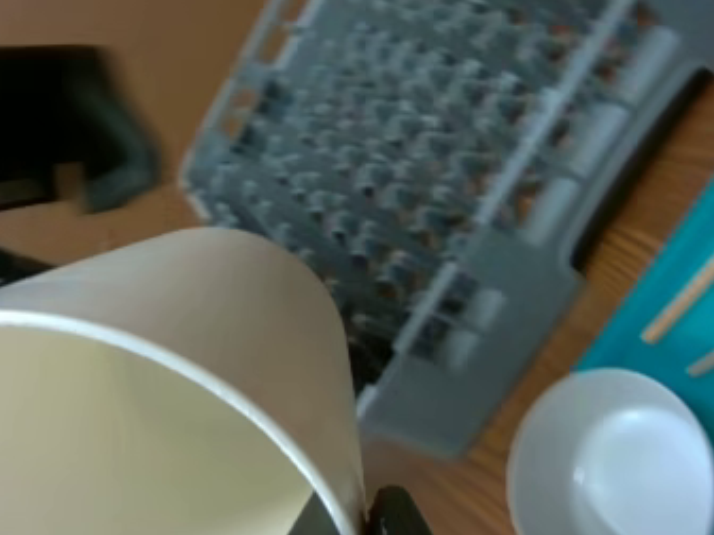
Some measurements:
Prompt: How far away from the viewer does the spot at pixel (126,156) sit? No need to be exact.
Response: 25 cm

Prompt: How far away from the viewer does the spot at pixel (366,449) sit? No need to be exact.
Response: 58 cm

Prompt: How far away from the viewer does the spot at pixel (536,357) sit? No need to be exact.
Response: 48 cm

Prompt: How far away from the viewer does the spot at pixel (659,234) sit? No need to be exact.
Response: 44 cm

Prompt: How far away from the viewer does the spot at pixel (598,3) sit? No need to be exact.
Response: 52 cm

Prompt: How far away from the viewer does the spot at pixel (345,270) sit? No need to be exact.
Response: 64 cm

